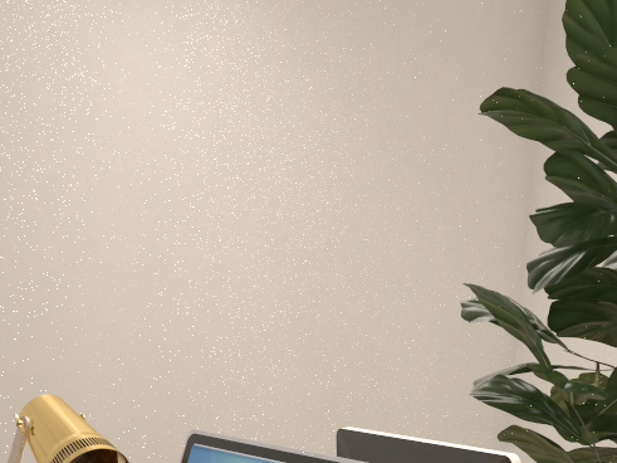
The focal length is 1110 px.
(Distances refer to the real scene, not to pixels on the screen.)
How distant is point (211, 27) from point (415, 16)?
0.78m

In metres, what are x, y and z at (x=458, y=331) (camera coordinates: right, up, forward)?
(0.50, -0.33, 3.67)

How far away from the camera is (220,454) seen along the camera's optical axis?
167cm

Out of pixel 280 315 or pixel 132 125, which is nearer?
pixel 132 125

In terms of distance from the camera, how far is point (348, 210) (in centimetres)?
340

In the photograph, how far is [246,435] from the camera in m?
3.15

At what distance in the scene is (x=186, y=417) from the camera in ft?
9.97

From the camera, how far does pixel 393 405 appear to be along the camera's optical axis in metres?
3.49

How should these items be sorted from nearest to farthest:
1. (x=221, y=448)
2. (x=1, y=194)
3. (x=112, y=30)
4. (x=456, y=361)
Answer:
1. (x=221, y=448)
2. (x=1, y=194)
3. (x=112, y=30)
4. (x=456, y=361)

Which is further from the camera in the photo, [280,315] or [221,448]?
[280,315]

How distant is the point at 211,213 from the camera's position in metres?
3.10

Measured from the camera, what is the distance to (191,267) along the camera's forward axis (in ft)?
10.0

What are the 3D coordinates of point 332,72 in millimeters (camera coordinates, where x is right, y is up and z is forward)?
(74, 477, 3374)

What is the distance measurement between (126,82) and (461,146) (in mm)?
1232

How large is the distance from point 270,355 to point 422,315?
60 cm

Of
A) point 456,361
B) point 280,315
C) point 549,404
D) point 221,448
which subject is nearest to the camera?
point 549,404

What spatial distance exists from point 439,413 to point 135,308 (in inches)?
45.6

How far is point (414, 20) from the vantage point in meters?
3.58

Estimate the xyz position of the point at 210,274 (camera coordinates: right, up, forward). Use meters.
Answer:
(-0.26, -0.12, 3.10)

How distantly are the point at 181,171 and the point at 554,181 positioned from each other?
226 cm

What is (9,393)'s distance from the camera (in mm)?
2749

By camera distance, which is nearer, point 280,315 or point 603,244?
point 603,244

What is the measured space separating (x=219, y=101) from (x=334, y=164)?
0.43 metres
